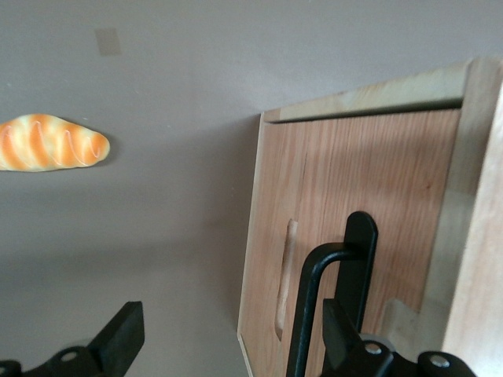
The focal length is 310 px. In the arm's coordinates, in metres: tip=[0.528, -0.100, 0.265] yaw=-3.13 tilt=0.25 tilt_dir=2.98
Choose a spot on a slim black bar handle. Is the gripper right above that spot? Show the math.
Slim black bar handle: at (311, 306)
Spot straight below the gripper: (196, 193)
Offset right in the picture: about 0.052 m
Offset up in the picture: about -0.024 m
Picture right, in the arm's axes = (cos(yaw), sin(yaw)) = (cos(-3.13), sin(-3.13)) = (-1.000, -0.012)
Picture up, in the arm's axes = (-sin(yaw), cos(yaw)) = (0.012, -1.000)
Move = offset right * picture right + offset up * picture up = 0.052 * (-1.000, -0.012) + (-0.024) * (0.012, -1.000) = (-0.052, 0.023) m
Target = tip + move = (0.528, -0.100) + (-0.052, 0.023) = (0.476, -0.077) m
Length of the move = sqrt((-0.052)^2 + 0.023^2) = 0.057 m
Lined up (within 0.02 m)? 0.057 >= 0.02, so no
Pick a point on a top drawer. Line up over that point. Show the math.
Top drawer: at (354, 212)
Spot straight below the gripper: (196, 193)
Offset right in the picture: about 0.080 m
Offset up in the picture: about 0.034 m (measured parallel to the ground, though from here the point appears below the landing spot)
Picture right, in the arm's axes = (cos(yaw), sin(yaw)) = (cos(-3.13), sin(-3.13)) = (-1.000, -0.012)
Picture up, in the arm's axes = (-sin(yaw), cos(yaw)) = (0.012, -1.000)
Move = offset right * picture right + offset up * picture up = 0.080 * (-1.000, -0.012) + 0.034 * (0.012, -1.000) = (-0.080, -0.035) m
Target = tip + move = (0.528, -0.100) + (-0.080, -0.035) = (0.448, -0.135) m
Length of the move = sqrt((-0.080)^2 + (-0.035)^2) = 0.087 m
Lined up before the move (within 0.02 m)? 0.087 >= 0.02, so no
